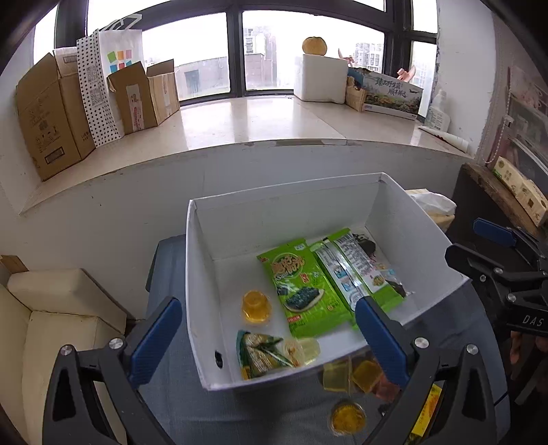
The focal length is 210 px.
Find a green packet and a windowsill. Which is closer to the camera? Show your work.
Green packet: at (312, 306), depth ≈ 24.9 cm
Windowsill: at (267, 118), depth ≈ 44.4 cm
Compare the depths: 24.9 < 44.4
Answer: green packet
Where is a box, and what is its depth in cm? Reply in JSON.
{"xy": [231, 227], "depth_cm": 28.2}
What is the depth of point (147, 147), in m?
0.366
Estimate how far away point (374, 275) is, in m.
0.258
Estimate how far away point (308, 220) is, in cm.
31.0
